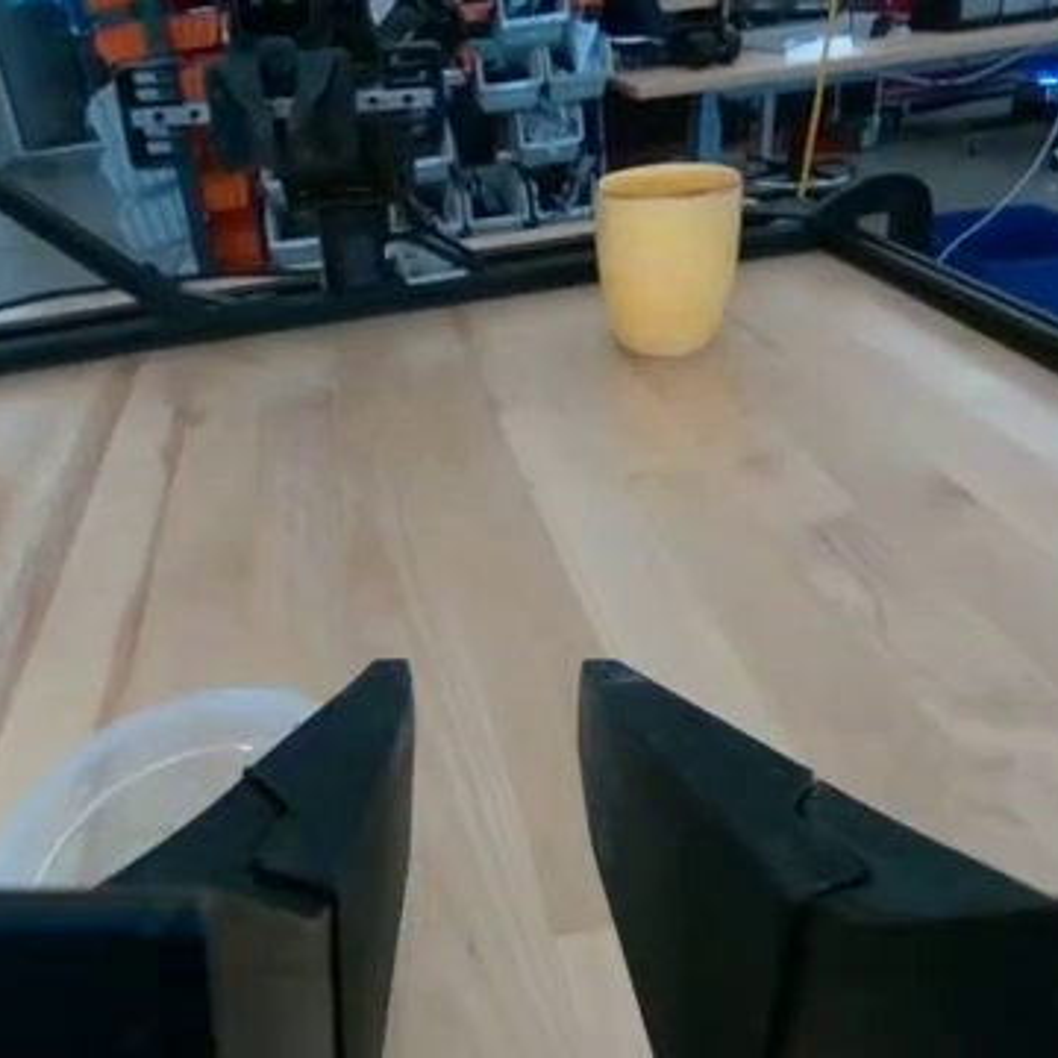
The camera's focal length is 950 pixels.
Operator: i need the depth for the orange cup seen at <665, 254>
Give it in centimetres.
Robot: about 55.9 centimetres
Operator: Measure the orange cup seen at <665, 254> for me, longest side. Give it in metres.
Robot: about 0.122 metres
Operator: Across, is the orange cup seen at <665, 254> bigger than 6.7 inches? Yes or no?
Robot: no
